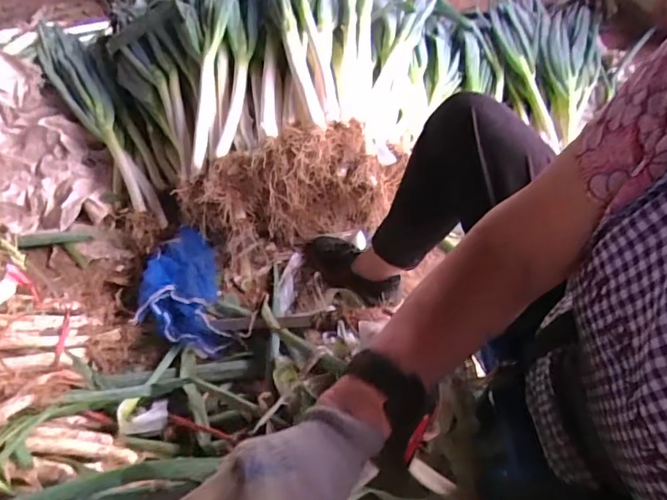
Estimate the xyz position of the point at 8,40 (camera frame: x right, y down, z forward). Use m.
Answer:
(-0.974, -0.628, 1.450)

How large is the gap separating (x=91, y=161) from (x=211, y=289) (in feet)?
1.855

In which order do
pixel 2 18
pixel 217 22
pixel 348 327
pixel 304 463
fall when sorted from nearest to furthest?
pixel 304 463 → pixel 348 327 → pixel 217 22 → pixel 2 18

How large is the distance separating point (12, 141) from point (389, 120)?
1.037 m

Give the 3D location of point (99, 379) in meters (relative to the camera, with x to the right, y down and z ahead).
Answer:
(-0.391, 0.217, 0.809)

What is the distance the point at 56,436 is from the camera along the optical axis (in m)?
0.697

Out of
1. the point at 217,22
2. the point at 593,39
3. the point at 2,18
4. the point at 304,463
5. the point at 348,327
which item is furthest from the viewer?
the point at 2,18

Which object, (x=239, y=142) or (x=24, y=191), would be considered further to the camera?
(x=24, y=191)

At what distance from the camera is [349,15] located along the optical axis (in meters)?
1.175

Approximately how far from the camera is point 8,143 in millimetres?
1313

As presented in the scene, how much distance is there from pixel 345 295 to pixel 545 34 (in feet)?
3.339

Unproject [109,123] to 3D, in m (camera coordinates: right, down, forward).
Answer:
(-0.575, -0.324, 1.242)

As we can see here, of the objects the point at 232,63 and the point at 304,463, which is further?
the point at 232,63

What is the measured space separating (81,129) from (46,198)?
0.242 metres

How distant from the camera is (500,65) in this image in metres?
1.293

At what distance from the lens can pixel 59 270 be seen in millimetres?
1009

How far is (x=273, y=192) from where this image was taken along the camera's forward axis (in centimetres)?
93.3

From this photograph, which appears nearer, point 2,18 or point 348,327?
point 348,327

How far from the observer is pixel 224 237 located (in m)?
1.009

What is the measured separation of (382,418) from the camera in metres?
0.335

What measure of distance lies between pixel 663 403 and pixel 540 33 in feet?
4.558

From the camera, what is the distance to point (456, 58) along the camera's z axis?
4.277 ft
